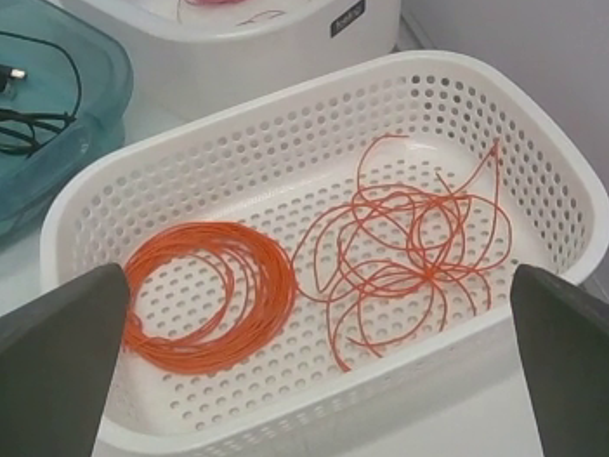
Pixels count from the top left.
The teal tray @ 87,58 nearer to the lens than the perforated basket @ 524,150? no
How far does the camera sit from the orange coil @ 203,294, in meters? Roughly 0.516 meters from the viewpoint.
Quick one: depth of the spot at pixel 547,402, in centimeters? I'd estimate 12.6 centimeters.
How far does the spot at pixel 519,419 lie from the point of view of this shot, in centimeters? Depth: 43.4 centimeters.
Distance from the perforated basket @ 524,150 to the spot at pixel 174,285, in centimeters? roughly 28.3 centimeters
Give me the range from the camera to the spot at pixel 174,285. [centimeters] The camera is 52.6 centimeters from the spot at pixel 174,285.
